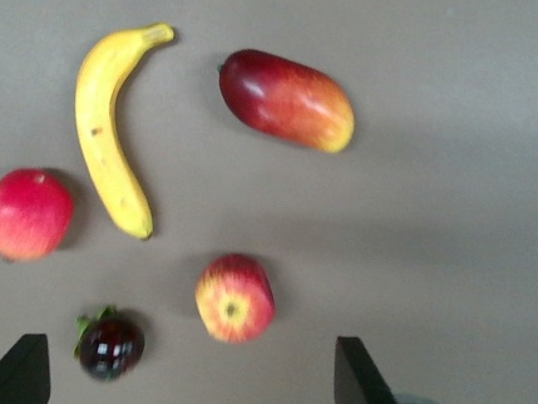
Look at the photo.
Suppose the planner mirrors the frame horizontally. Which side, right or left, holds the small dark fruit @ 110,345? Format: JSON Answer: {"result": "right"}
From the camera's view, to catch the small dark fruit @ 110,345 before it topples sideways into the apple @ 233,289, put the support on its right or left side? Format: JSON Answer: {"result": "right"}
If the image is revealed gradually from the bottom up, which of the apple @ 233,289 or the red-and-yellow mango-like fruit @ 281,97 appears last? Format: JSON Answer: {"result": "the red-and-yellow mango-like fruit"}
